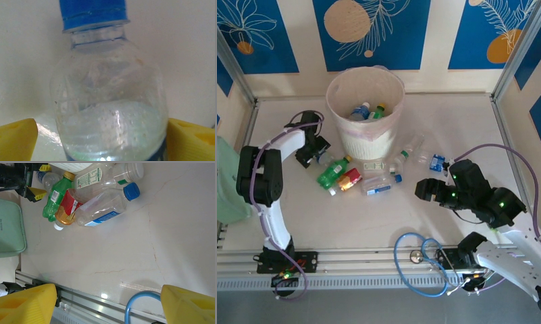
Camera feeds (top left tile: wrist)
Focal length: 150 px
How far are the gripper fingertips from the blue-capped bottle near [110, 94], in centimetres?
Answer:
~3.1 centimetres.
